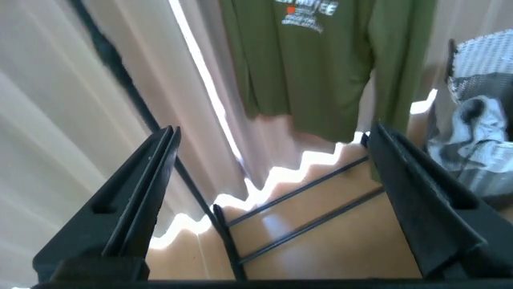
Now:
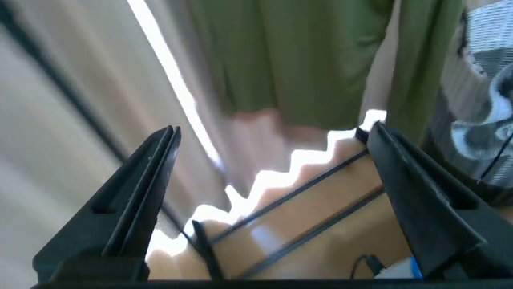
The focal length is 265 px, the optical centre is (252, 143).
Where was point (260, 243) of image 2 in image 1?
[270, 229]
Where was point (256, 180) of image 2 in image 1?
[269, 174]
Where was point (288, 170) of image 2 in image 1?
[298, 168]
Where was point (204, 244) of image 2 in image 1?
[223, 226]
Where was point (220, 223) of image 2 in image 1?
[237, 209]
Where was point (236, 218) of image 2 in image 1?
[252, 206]
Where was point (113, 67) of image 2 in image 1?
[164, 82]
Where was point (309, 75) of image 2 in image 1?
[315, 97]
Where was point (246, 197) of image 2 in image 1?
[260, 188]
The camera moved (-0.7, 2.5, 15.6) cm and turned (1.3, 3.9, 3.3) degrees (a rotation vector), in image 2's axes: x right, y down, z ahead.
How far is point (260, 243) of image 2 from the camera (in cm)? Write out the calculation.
Same point in image 1: (270, 229)
Lens distortion: small
With the camera's turn undone = (270, 229) rotated by (-1.3, -3.9, -3.3) degrees = (257, 235)
Shift in y = 235 − 243 = -8 px, too small to triangulate
Depth ≈ 85.2 cm
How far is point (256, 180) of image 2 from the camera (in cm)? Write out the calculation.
Same point in image 1: (269, 174)
Lens distortion: small
With the camera's turn undone = (269, 174) rotated by (-1.3, -3.9, -3.3) degrees = (253, 180)
Shift in x = 253 − 256 = -3 px, too small to triangulate
Depth ≈ 99.5 cm
